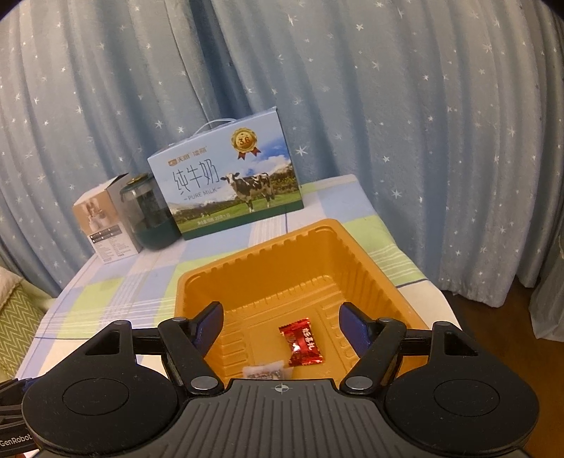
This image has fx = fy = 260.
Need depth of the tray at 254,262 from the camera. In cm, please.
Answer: The tray at 254,262 sits about 33 cm away.
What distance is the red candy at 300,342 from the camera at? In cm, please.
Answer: Estimated at 26 cm.
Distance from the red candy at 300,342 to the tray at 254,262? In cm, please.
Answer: Estimated: 12 cm.
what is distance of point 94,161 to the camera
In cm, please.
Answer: Around 67 cm.
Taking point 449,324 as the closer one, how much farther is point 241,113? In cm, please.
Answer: Close to 57 cm.
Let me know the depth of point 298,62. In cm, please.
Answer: That's 54 cm.
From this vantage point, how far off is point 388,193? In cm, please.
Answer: The camera is 74 cm from point 388,193.
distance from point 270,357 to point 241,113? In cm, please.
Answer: About 62 cm apart.
